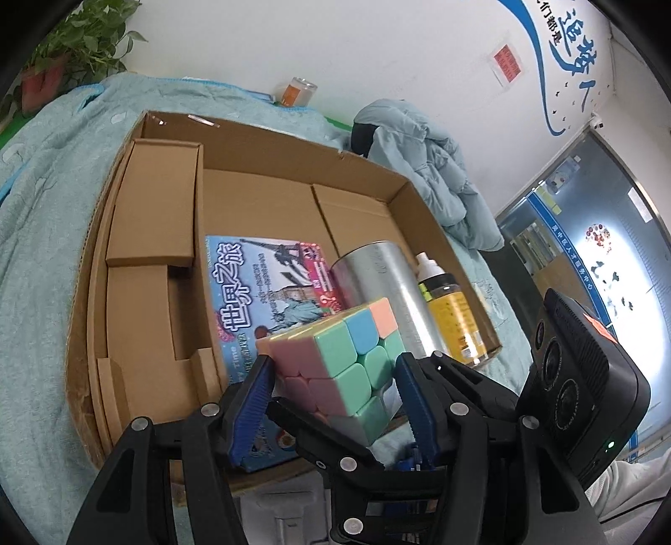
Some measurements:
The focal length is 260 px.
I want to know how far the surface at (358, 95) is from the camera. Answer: About 75.8cm
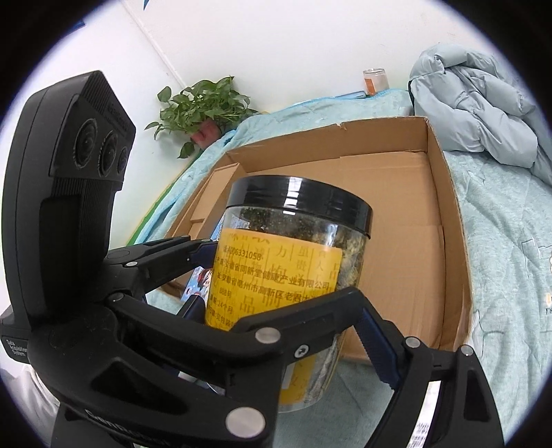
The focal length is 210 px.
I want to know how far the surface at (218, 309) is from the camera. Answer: About 9.9cm
